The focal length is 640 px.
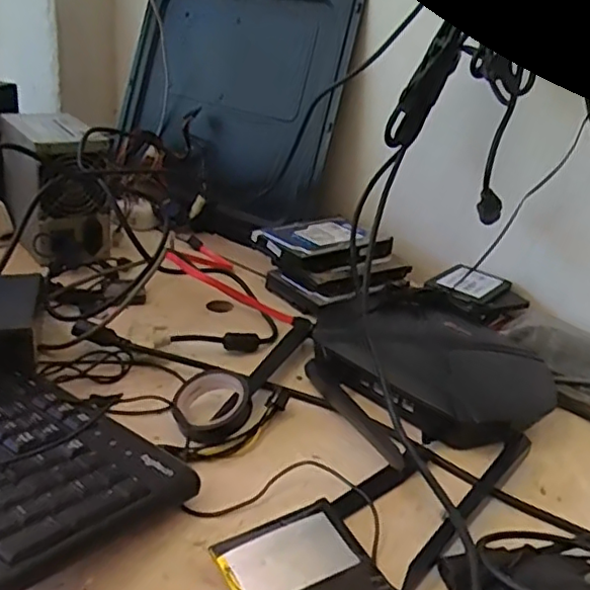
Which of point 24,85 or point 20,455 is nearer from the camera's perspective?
point 20,455

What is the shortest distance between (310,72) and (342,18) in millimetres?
73

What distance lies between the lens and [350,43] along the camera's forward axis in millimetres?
714

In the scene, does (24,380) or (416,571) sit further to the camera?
(24,380)

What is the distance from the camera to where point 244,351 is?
1.991ft

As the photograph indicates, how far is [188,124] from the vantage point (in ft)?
2.688

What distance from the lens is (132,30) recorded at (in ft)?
3.133

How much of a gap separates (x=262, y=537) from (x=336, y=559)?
1.81 inches

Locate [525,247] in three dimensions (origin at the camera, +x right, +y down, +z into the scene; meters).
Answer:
(0.246, -0.051, 0.671)

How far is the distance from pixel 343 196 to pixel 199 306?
224 millimetres

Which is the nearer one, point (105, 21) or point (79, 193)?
point (79, 193)

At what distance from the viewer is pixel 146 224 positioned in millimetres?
846

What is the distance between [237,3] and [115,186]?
275 mm

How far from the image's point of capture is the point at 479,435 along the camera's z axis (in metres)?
0.493

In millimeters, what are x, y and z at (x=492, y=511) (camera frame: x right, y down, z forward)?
(137, 150, 441)

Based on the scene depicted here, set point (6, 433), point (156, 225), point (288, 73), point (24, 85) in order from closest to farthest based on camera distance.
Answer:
point (6, 433) < point (288, 73) < point (156, 225) < point (24, 85)

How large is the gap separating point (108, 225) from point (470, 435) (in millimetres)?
475

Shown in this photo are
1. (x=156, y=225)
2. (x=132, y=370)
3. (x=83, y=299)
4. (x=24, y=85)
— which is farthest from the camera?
(x=24, y=85)

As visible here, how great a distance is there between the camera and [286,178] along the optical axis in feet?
2.463

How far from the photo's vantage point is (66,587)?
0.365m

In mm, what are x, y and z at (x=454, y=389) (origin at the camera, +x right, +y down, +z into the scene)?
(132, 78, 523)

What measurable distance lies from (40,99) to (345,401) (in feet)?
2.617

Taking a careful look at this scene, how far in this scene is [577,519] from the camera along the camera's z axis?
450 mm
